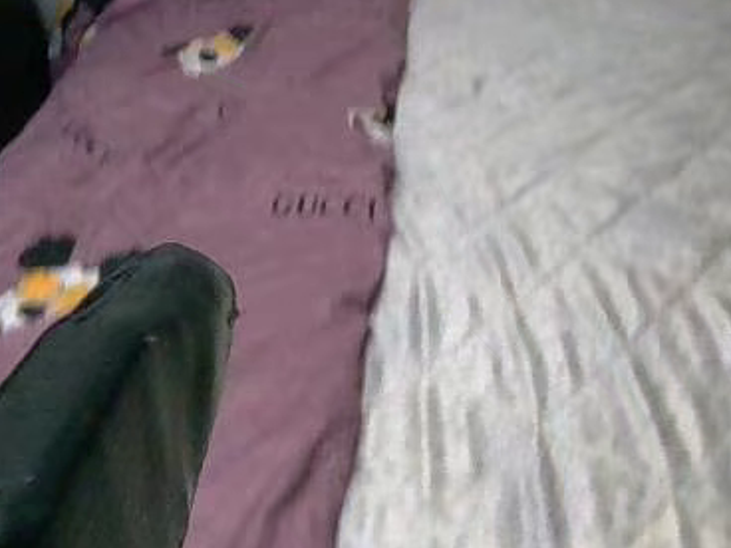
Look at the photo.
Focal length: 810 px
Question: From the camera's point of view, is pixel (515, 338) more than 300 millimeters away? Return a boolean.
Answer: true

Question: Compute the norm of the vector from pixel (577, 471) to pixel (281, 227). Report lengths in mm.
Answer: 351 millimeters

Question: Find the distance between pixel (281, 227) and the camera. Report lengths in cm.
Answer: 72.9 centimeters

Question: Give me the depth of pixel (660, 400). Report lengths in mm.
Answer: 529 millimeters

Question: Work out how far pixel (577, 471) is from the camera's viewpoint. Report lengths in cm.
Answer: 49.5 centimeters

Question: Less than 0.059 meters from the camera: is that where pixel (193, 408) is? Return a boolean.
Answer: false

